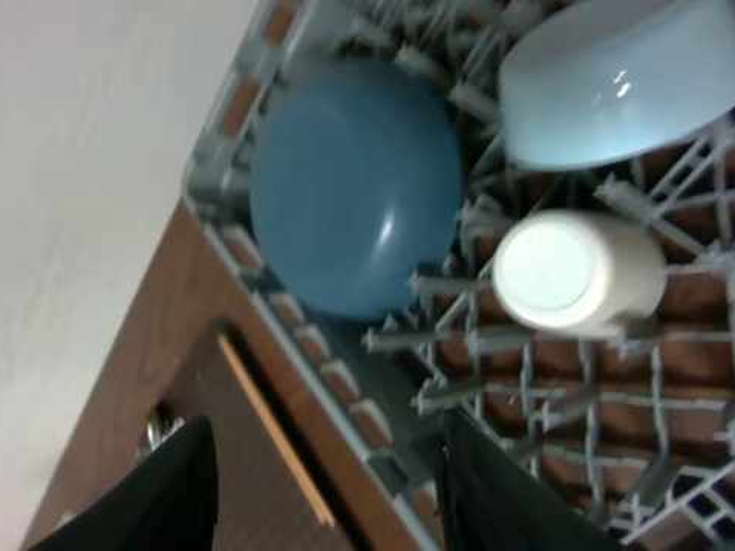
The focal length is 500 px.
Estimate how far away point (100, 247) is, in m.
0.672
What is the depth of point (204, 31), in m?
0.550
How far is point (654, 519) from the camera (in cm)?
28.6
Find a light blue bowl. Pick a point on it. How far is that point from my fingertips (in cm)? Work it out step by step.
Where the fingertips would meet: pixel (315, 455), depth ≈ 9.5 cm
Light blue bowl: pixel (357, 155), depth ≈ 31.9 cm
Ahead = object depth - fingertip depth = 31.9 - 9.5 = 22.4 cm
Right of the fingertips ≈ 2.6 cm
Down from the fingertips ≈ -11.0 cm
Total distance = sqrt(ahead^2 + right^2 + down^2) = sqrt(22.4^2 + 2.6^2 + (-11.0)^2) = 25.1 cm
